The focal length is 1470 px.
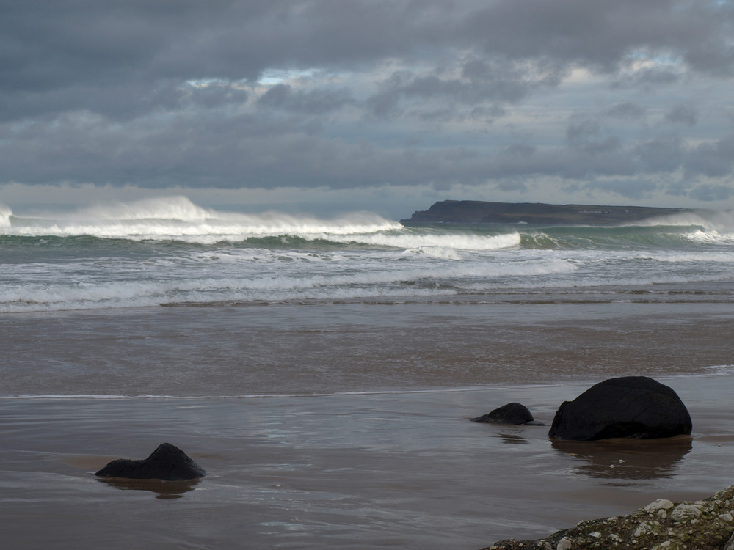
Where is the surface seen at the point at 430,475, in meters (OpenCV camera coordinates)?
(0.28, 0.89, 6.49)

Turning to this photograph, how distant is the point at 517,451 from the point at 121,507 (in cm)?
284

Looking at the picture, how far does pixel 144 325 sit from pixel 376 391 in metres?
7.99

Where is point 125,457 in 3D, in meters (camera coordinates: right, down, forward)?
(-1.22, 0.93, 7.43)

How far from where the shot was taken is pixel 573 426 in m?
8.27

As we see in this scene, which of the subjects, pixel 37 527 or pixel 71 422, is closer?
pixel 37 527

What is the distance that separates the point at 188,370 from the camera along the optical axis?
1405cm

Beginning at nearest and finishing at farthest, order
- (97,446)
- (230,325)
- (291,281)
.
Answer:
(97,446) < (230,325) < (291,281)

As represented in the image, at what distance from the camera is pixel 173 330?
62.4 feet

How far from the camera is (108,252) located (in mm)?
49344

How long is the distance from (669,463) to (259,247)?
2240 inches

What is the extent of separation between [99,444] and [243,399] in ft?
11.6

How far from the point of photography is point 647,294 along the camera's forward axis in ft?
99.3

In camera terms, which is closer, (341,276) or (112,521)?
(112,521)

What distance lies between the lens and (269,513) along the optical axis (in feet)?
17.0

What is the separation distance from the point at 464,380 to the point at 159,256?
33228mm

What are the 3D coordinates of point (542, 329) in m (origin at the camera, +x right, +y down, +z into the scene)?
(2.36, 0.74, 19.77)

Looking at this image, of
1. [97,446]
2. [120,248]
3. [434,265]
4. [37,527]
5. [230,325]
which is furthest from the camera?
[120,248]

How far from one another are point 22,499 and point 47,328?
13.8 m

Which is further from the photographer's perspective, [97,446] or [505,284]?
[505,284]

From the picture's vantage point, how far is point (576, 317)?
73.6ft

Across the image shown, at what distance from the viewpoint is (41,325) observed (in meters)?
19.6

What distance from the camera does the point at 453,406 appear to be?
10.7 metres
